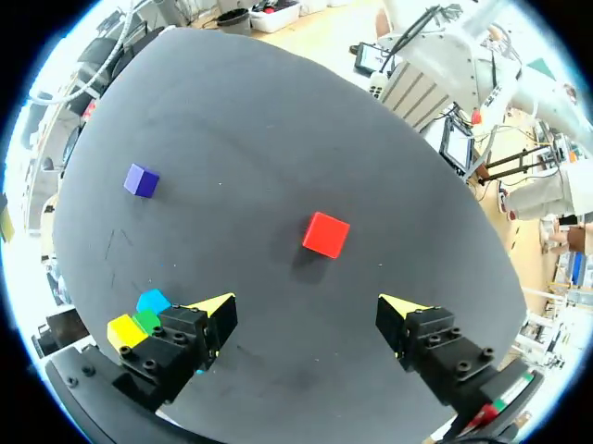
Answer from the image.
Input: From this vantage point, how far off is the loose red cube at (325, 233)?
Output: 6.2 inches
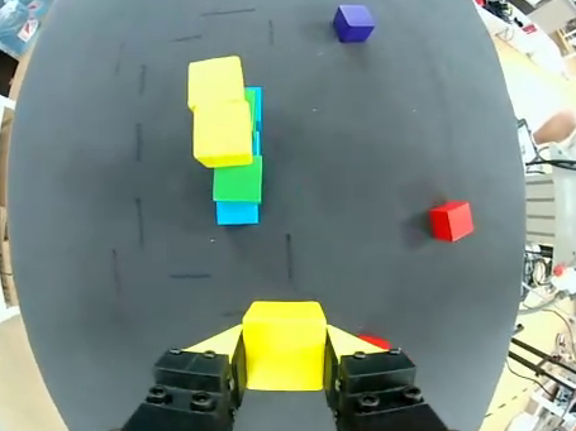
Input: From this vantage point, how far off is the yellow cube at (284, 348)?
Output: 3.7 inches
